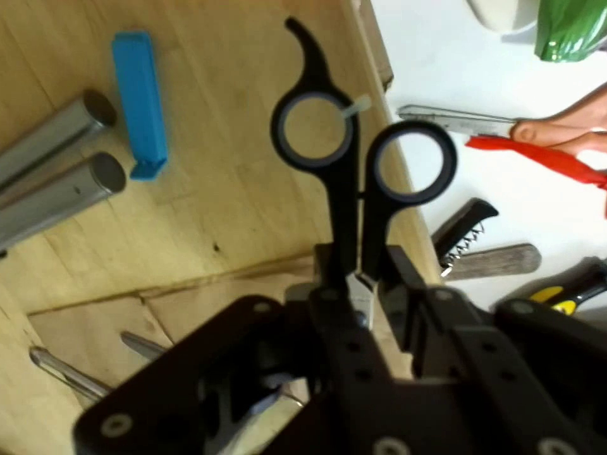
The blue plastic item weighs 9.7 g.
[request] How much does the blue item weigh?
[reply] 9.7 g
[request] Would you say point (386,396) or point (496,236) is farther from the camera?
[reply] Point (496,236) lies farther out.
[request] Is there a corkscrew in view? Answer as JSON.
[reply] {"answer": "yes"}
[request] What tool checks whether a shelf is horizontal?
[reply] A spirit level
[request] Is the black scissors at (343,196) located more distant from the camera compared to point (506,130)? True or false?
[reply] False
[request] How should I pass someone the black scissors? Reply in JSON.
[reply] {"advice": "Close the blades, hold them by the closed blades and offer the handles first."}
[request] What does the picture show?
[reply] A gripper holds black scissors above a wooden surface, with a blue plastic item, metal cylinders, a corkscrew and other tools around it.
